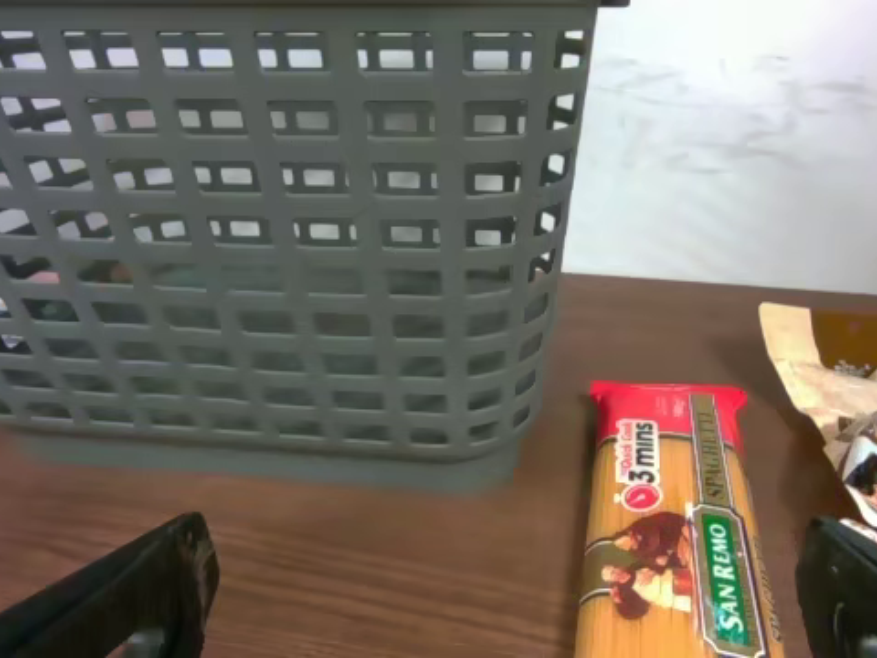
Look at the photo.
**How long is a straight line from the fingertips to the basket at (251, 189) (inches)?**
8.3

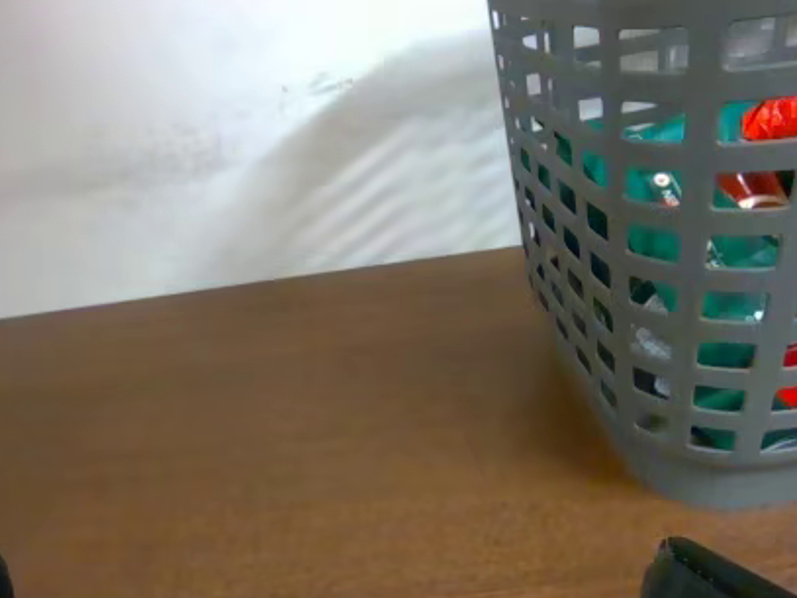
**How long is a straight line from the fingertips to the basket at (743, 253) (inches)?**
8.2

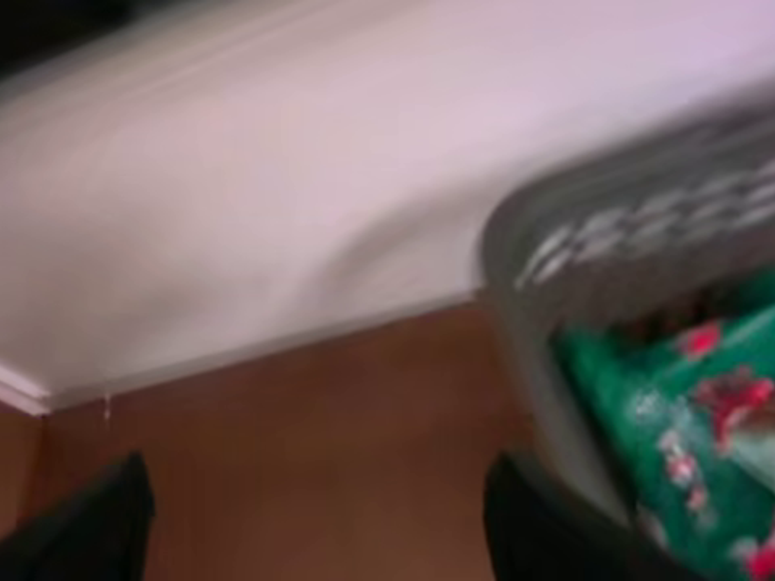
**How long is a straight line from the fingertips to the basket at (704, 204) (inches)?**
14.4

